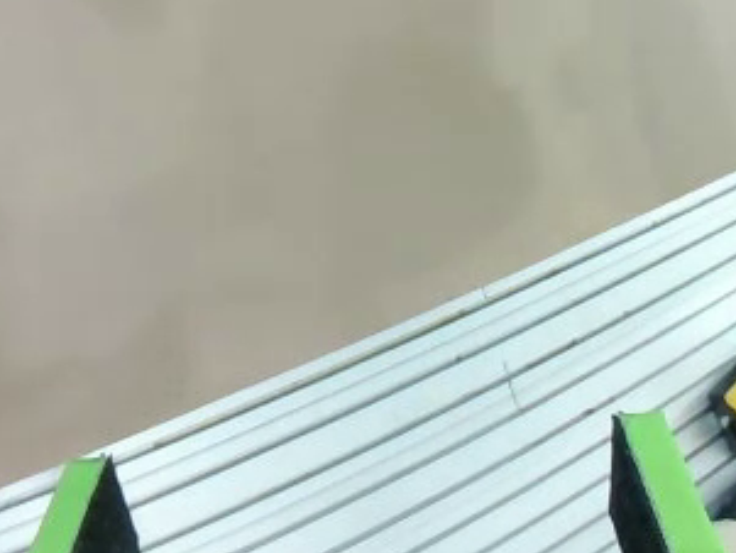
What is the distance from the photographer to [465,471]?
0.66m

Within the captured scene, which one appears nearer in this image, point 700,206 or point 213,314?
point 213,314

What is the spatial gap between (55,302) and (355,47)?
19.8 centimetres

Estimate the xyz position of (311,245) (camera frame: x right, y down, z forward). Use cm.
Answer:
(-2.8, -1.5, 44.3)

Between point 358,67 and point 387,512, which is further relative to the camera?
point 387,512

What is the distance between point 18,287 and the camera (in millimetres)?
379

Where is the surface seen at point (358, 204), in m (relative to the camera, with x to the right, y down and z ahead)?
(-0.005, -0.037, 0.453)

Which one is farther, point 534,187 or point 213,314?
point 534,187

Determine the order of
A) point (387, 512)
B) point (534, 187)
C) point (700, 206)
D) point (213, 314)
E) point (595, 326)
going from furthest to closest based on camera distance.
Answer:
1. point (700, 206)
2. point (595, 326)
3. point (387, 512)
4. point (534, 187)
5. point (213, 314)

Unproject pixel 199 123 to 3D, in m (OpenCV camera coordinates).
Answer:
(-0.081, -0.072, 0.414)

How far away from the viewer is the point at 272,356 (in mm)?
435

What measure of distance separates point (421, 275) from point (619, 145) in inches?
6.35

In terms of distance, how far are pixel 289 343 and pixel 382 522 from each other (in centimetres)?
24.1

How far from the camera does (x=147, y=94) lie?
40.1 centimetres

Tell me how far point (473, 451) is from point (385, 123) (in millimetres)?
298

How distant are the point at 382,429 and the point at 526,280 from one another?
15.9 centimetres

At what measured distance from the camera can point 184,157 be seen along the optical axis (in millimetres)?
412

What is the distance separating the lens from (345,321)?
1.486 feet

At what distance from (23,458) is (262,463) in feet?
0.73

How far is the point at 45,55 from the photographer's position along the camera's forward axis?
379 millimetres

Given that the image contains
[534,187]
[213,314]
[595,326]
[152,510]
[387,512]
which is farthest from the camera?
[595,326]

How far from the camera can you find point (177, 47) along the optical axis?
0.41m

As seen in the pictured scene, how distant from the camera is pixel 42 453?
15.24 inches
